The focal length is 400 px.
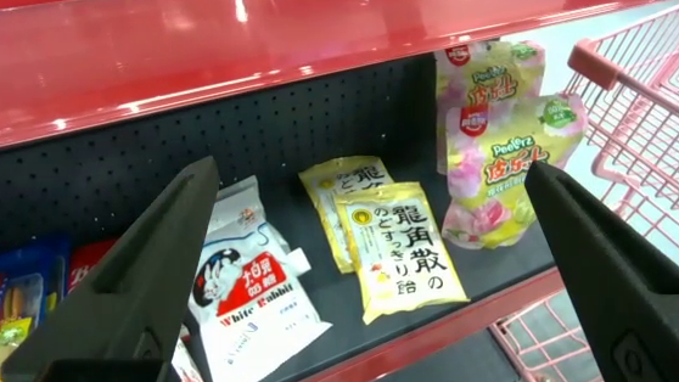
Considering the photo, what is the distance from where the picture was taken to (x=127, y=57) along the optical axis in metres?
0.128

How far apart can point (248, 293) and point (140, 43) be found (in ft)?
1.216

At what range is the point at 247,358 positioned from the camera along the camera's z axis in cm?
42.9

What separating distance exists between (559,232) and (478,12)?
9.7 centimetres

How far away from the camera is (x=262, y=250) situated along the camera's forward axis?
0.484 meters

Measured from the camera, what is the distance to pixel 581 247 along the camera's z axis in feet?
0.321

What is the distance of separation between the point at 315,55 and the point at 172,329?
10.1cm

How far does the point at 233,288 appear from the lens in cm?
45.8

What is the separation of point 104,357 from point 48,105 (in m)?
0.094

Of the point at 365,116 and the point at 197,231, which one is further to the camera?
the point at 365,116

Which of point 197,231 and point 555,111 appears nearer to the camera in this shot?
point 197,231

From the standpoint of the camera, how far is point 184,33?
0.428 ft

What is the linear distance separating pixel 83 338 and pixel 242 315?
39.7cm

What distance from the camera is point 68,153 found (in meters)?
0.465

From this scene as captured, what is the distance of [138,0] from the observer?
0.124 meters

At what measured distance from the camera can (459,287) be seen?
49.7 centimetres

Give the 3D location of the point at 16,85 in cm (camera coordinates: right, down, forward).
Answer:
(-9.7, -3.2, 12.1)

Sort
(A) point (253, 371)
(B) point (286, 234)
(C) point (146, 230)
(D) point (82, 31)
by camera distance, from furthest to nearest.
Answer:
(B) point (286, 234) → (A) point (253, 371) → (D) point (82, 31) → (C) point (146, 230)

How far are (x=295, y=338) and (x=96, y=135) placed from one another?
326mm

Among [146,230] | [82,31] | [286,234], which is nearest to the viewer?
[146,230]

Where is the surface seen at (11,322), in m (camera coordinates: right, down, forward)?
(-0.355, 0.143, 0.435)

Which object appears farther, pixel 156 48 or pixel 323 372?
pixel 323 372

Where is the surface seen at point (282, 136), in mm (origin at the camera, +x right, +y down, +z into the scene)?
(-81, -76, 568)
